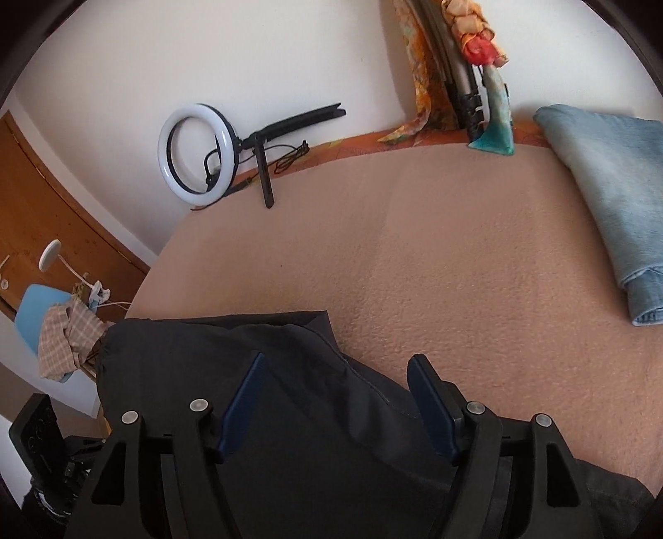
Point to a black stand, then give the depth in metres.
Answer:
[294,123], 0.370 metres

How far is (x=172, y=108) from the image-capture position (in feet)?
1.23

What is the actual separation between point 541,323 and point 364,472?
0.14 meters

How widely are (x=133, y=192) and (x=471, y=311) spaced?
1.13 m

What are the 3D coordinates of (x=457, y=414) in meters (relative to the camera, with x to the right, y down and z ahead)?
(0.040, 0.042, 0.069)

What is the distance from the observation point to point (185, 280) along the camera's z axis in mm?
369

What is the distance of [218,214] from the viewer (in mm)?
450

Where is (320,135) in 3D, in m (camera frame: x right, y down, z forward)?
(-0.023, -0.261, 0.390)

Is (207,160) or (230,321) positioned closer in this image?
(230,321)

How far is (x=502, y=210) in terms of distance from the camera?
17.6cm

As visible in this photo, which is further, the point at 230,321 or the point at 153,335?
the point at 153,335

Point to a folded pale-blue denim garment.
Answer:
(613,199)

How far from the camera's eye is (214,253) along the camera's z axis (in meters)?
0.36

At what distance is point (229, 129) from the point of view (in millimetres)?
408

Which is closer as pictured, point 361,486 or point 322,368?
point 361,486

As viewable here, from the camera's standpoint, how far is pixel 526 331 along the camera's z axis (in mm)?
124

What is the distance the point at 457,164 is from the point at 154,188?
896 millimetres

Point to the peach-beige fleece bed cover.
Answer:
(456,270)

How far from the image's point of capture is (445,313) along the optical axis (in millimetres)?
158

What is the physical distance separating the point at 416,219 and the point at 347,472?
0.20 metres
